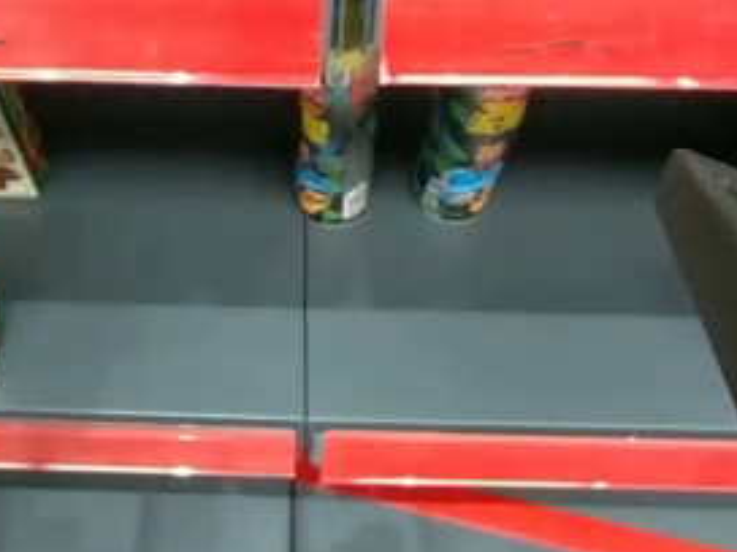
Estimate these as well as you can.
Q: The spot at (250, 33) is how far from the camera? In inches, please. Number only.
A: 12.0
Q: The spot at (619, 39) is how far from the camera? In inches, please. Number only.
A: 12.8
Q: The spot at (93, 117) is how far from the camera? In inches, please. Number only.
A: 28.9
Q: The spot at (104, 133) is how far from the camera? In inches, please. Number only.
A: 28.6
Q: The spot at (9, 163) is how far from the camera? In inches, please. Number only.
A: 25.8
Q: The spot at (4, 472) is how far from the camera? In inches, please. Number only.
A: 36.5
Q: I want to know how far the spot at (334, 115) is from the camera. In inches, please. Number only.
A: 23.8
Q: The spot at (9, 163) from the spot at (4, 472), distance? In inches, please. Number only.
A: 16.6
